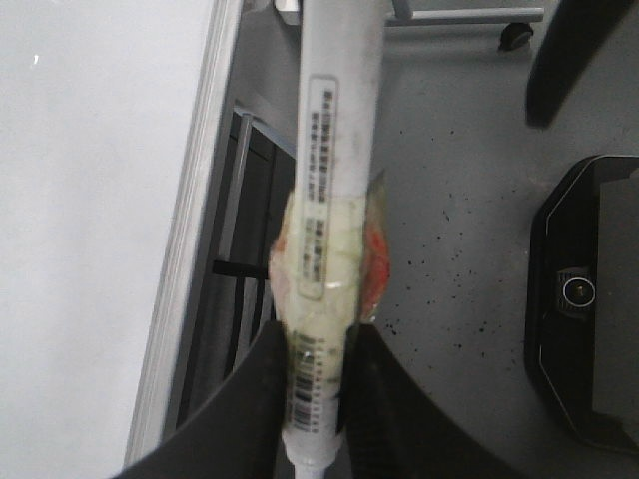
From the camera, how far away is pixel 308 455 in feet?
0.33

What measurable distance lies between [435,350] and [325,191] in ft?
3.34

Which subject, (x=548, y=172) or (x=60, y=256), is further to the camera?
(x=548, y=172)

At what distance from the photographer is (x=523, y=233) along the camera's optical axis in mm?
1024

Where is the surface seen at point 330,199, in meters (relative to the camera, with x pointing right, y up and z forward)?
(0.002, 0.004, 0.087)

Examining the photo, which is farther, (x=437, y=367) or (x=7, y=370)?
(x=437, y=367)

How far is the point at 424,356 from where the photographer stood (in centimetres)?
104.0

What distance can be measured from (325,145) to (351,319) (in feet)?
0.11

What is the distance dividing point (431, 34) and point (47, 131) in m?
1.04

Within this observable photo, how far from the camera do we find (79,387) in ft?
0.90

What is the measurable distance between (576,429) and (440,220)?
1.503 ft

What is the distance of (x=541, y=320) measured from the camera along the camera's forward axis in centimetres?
90.6

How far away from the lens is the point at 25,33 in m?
0.26

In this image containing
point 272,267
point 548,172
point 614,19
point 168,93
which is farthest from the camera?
point 548,172

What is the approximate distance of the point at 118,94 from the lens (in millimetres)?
283

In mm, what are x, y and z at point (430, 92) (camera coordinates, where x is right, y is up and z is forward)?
(252, 290, 1126)

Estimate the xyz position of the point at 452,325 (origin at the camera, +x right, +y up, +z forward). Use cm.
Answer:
(27.8, -22.3, 103.4)

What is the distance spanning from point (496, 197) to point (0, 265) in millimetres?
966

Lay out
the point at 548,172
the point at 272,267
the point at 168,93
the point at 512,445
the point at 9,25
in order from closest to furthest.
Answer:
the point at 272,267 < the point at 9,25 < the point at 168,93 < the point at 512,445 < the point at 548,172

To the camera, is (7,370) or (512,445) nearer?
(7,370)

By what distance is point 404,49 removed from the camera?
45.50 inches

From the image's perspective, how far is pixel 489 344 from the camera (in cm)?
100.6

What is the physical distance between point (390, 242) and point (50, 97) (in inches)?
35.31
